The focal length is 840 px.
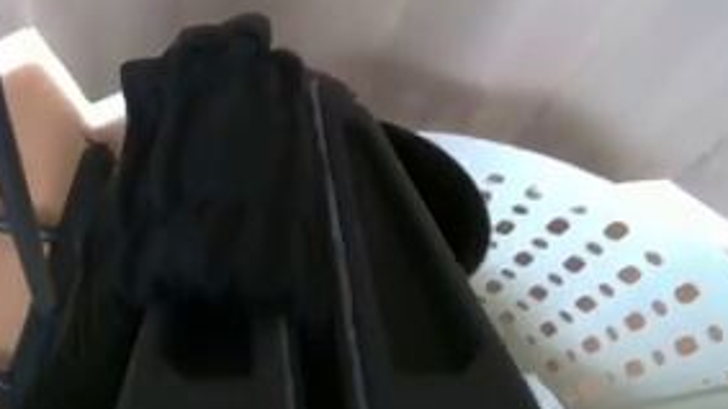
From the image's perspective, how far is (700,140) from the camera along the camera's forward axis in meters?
0.927

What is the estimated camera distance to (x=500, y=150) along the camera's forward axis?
692 millimetres

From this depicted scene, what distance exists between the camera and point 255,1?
0.796 m

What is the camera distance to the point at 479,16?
2.566 feet

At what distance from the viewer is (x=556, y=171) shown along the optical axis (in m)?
0.699

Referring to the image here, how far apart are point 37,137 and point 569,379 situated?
2.084 feet

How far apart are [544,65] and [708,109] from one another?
0.172 metres

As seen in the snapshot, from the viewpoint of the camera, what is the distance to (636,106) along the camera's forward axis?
88.5cm

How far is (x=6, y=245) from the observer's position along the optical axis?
0.877 metres

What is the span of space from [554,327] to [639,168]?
9.65 inches

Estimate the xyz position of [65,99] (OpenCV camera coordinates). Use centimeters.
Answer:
(-36.4, -12.9, 97.8)

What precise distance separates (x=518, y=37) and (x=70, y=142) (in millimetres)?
519

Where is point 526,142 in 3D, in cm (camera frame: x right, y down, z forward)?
(17.3, -7.0, 96.5)

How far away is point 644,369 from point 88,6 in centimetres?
61.3

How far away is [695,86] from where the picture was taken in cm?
84.3

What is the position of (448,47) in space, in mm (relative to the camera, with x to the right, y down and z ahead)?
(79, -154, 835)

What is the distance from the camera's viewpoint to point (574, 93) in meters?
0.875
